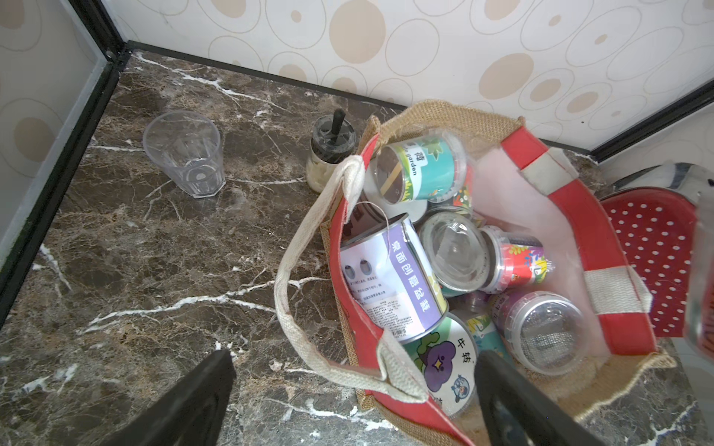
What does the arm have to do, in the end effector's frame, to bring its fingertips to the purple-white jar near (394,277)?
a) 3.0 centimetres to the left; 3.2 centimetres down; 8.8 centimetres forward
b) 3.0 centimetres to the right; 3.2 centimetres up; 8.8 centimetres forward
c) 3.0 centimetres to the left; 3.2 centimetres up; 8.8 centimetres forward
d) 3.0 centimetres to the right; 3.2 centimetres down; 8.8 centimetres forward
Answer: d) 3.0 centimetres to the right; 3.2 centimetres down; 8.8 centimetres forward
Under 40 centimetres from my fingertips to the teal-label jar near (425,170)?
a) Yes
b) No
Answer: a) Yes
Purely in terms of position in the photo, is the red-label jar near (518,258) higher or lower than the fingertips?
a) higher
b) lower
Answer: a) higher
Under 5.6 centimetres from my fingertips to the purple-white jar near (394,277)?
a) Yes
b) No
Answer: b) No
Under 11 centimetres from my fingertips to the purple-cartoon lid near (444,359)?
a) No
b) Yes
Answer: a) No
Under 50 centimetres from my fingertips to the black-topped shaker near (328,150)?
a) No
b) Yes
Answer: b) Yes
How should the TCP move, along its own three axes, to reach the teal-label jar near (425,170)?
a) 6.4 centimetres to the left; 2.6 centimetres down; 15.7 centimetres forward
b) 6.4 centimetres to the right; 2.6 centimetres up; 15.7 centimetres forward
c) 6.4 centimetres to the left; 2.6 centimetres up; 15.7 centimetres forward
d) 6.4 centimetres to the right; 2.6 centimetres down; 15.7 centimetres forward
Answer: b) 6.4 centimetres to the right; 2.6 centimetres up; 15.7 centimetres forward
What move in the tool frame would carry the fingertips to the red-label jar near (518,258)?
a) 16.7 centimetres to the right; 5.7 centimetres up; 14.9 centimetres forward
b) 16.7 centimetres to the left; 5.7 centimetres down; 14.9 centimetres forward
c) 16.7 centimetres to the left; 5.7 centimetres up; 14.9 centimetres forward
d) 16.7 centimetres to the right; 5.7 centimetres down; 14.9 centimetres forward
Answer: d) 16.7 centimetres to the right; 5.7 centimetres down; 14.9 centimetres forward
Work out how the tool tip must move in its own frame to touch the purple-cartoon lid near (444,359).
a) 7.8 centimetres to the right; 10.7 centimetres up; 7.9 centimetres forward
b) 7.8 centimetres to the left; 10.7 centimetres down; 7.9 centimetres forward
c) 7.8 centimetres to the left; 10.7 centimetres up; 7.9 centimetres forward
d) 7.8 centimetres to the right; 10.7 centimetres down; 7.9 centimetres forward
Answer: d) 7.8 centimetres to the right; 10.7 centimetres down; 7.9 centimetres forward
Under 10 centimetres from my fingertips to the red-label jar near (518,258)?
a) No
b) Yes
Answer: a) No
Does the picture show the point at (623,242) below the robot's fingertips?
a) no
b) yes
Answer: a) no
